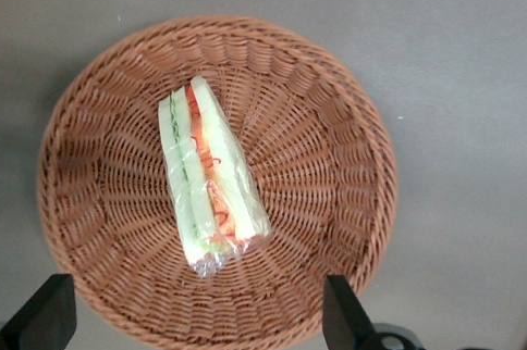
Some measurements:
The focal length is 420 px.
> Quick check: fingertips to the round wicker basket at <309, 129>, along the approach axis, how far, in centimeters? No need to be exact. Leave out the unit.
22
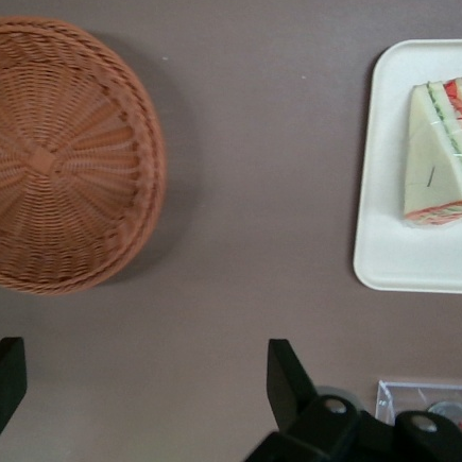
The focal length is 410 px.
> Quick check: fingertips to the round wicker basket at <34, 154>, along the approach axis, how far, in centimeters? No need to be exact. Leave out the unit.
33
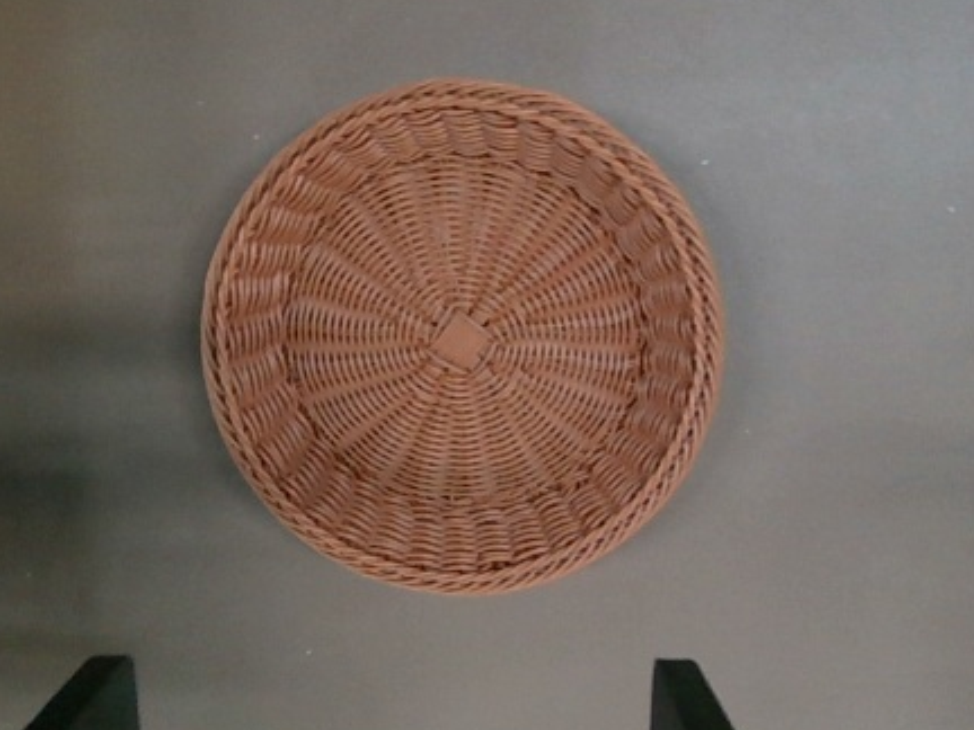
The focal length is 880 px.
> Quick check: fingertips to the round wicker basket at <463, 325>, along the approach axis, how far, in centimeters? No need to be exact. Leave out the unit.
38
